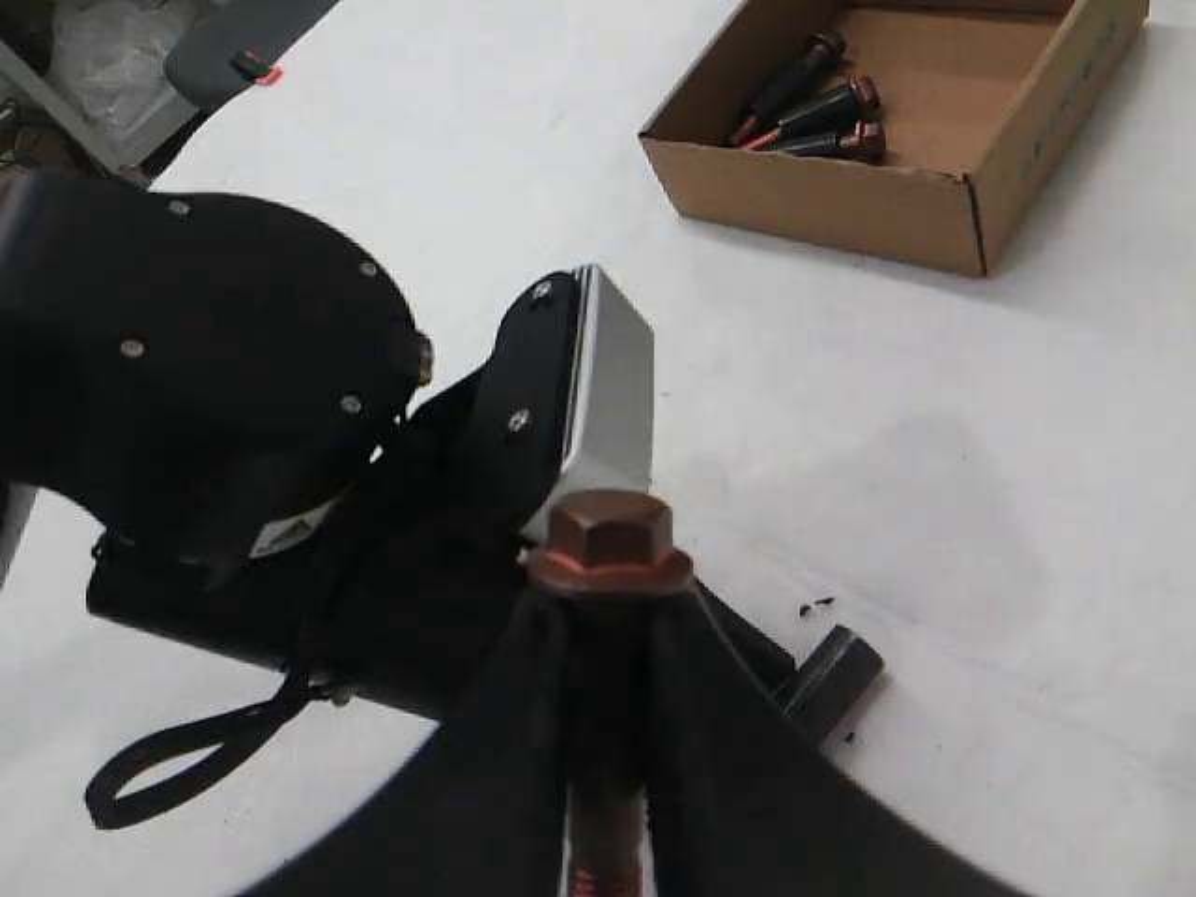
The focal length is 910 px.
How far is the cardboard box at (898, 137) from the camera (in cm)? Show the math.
Physical size ≈ 16.2 cm
Endpoints: (641, 137), (1073, 137)
Size in the image = 1073 - 641 = 432 px
Distance from the camera = focal length · physical size / size in the image = 910 · 16.2 / 432 = 34.1 cm
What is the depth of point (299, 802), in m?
0.321
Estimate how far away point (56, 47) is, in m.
2.058
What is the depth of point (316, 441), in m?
0.163
